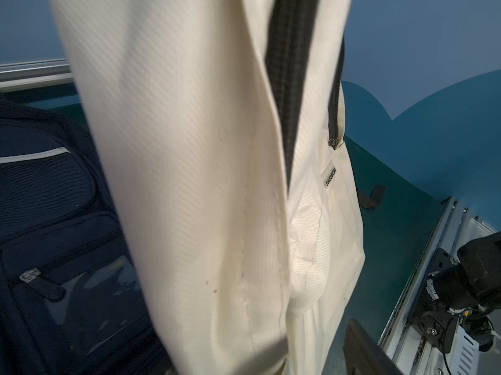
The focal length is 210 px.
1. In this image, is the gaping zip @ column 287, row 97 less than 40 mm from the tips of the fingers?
no
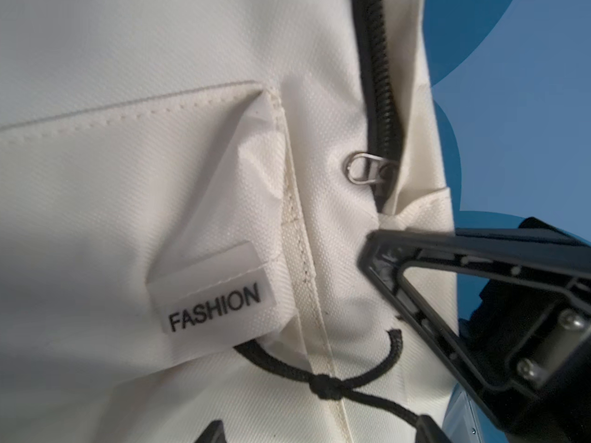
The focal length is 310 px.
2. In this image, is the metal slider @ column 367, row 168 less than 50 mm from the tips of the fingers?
no
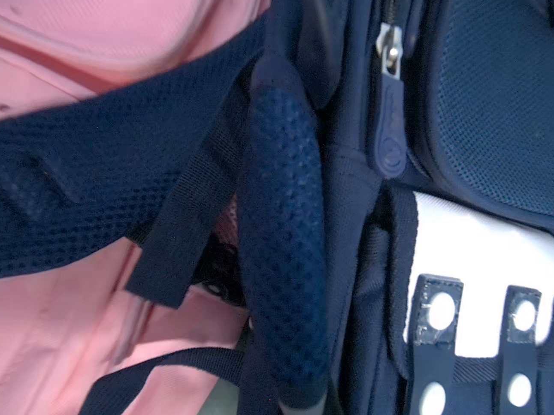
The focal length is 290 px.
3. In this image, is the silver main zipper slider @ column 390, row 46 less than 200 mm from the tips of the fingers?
yes
